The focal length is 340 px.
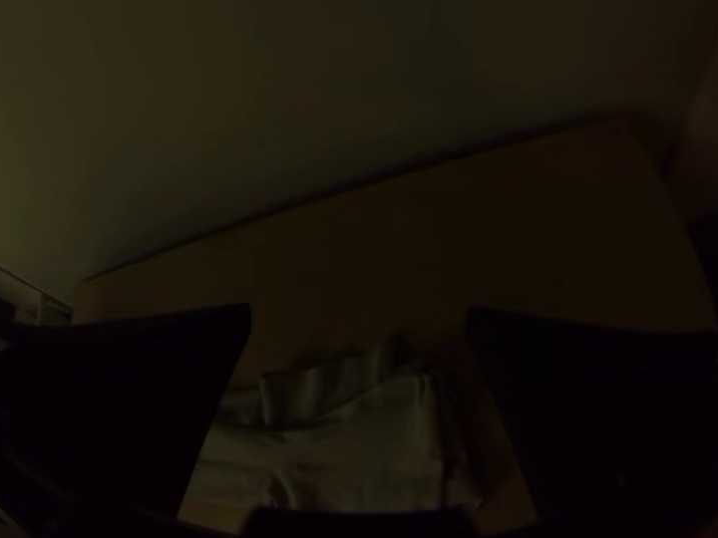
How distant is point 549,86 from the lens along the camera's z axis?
0.34 meters

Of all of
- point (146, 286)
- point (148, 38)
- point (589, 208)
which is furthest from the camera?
point (146, 286)

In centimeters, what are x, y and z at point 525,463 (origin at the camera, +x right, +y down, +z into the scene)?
(4.3, 5.3, 7.2)

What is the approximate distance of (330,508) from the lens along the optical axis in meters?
0.30

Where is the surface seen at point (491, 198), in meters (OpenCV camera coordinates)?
(0.153, -0.079, 0.370)

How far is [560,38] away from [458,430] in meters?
0.43

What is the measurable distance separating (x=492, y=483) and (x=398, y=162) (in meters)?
0.41

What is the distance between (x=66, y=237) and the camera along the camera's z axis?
53.5 cm

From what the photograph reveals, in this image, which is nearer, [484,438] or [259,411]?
[484,438]

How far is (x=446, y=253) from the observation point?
36.9 cm

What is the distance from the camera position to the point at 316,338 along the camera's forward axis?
1.284 feet

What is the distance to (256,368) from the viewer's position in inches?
16.04

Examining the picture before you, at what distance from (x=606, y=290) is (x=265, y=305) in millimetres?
403

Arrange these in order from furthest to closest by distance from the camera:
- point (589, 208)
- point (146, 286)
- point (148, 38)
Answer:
point (146, 286), point (589, 208), point (148, 38)

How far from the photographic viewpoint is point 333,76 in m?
0.32

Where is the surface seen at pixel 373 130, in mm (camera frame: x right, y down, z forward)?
(18, -170, 397)

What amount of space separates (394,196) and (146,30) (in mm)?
349

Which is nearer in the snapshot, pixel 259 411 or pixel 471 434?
pixel 471 434

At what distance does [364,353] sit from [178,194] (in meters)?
0.37

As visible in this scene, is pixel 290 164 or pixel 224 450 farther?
pixel 290 164

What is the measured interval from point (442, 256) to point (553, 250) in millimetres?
124

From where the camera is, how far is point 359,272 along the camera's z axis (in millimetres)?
401

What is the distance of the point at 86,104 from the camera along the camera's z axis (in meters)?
0.28
